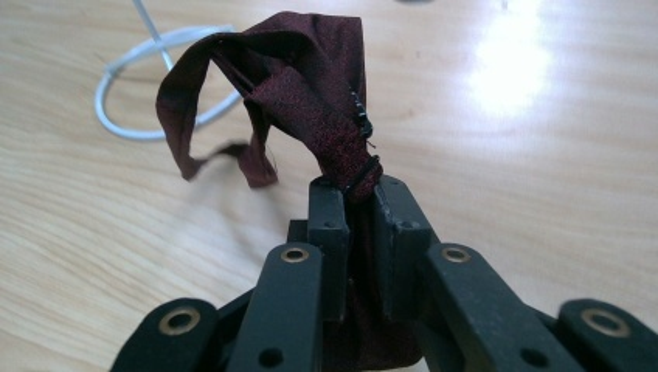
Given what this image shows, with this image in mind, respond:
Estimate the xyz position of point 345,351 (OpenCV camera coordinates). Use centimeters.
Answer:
(0.5, 4.5, 9.2)

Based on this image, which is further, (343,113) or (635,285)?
(635,285)

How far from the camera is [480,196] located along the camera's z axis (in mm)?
191

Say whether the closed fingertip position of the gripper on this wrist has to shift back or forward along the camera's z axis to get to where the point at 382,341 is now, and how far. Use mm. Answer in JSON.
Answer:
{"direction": "back", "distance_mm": 20}

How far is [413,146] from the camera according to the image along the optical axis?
215 mm

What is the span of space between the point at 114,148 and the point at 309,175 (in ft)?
0.49

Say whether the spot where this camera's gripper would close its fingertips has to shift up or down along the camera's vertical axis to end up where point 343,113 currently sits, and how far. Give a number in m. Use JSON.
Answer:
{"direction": "up", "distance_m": 0.027}

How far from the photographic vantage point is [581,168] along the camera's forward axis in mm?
192

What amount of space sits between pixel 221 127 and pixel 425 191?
14.9 cm

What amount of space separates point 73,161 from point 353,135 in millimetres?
240

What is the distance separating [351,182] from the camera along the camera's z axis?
9.7 cm

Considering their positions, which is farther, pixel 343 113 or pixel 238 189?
pixel 238 189

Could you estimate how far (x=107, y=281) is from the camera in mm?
189

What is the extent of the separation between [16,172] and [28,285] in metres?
0.10

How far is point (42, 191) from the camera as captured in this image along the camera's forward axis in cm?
23.0

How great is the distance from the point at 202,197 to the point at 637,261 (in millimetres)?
236

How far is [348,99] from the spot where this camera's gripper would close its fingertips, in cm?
3.4

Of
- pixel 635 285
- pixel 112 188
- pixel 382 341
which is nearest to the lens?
pixel 382 341

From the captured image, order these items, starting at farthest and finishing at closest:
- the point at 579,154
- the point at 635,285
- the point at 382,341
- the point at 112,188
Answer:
the point at 112,188, the point at 579,154, the point at 635,285, the point at 382,341

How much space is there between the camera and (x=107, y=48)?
0.32m

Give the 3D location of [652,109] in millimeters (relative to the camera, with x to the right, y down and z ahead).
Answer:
(201, -47, 209)

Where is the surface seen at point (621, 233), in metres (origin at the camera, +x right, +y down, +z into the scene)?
(0.149, 0.024, 0.170)

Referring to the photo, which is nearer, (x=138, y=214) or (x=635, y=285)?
(x=635, y=285)

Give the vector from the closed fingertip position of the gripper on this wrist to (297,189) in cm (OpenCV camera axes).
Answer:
(-2.8, -0.4, 9.6)

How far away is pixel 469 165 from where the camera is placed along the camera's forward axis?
0.666 feet

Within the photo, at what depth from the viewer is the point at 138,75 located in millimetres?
286
